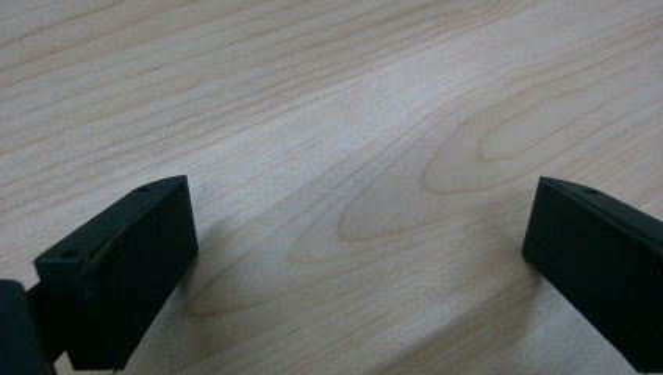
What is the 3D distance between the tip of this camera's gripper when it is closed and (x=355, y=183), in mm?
41

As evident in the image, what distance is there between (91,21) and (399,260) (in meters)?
0.208

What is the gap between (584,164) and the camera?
15.9 cm

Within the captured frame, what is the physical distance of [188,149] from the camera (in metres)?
0.157

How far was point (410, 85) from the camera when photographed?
0.572ft

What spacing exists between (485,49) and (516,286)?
0.415ft

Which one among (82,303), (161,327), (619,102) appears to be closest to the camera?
(82,303)

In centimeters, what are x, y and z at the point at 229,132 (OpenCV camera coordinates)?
(-4.9, -2.7, 16.1)

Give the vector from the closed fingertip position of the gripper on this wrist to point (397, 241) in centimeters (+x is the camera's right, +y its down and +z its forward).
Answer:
(1.8, 2.0, 3.1)

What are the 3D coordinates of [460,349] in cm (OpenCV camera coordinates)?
(4.8, 6.0, 12.6)

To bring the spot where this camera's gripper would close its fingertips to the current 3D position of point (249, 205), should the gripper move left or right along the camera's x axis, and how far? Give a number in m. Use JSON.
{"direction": "left", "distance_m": 0.045}

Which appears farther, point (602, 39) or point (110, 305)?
point (602, 39)

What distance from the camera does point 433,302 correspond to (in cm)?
13.3

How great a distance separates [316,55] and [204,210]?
9.9 centimetres

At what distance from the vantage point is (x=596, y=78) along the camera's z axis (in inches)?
7.04

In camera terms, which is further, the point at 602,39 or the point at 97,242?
the point at 602,39

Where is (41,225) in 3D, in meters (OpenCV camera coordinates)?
(-0.121, 0.016, 0.140)

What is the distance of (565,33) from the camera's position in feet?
0.628

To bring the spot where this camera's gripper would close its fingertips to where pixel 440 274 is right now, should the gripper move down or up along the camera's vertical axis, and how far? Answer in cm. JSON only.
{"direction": "down", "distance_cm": 3.3}

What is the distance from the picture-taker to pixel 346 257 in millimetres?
139

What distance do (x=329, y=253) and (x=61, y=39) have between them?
184 millimetres

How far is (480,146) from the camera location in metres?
0.161

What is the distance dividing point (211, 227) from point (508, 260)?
0.125 m

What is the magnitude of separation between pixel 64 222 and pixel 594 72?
0.267 metres

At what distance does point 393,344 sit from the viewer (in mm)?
126

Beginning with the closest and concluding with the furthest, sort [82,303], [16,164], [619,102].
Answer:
1. [82,303]
2. [16,164]
3. [619,102]

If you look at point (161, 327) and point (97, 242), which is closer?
point (97, 242)
